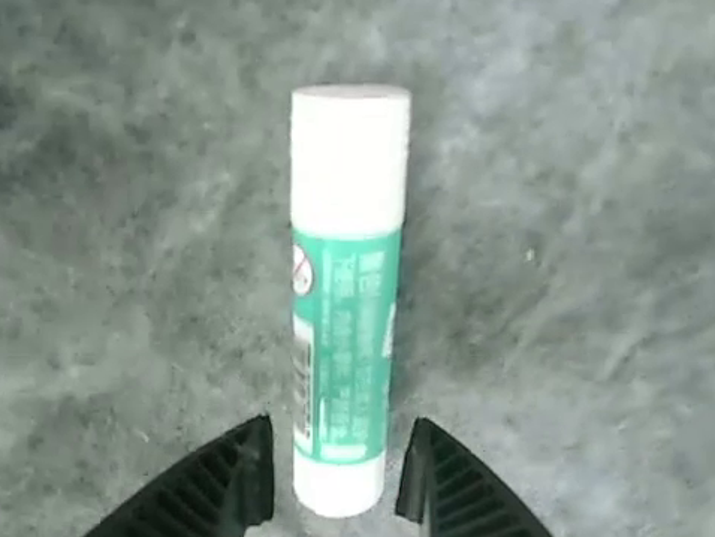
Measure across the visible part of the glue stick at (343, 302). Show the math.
True size ~ 2.0 cm
Edges: (293, 302), (397, 302)
Size in pixels = 397 - 293 = 104 px
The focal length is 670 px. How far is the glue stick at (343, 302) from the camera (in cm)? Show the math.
Distance = focal length * true size / size in pixels = 670 * 2.0 / 104 = 12.9 cm
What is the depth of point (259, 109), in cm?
12.4
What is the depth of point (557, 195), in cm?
13.0
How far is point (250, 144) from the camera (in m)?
0.127
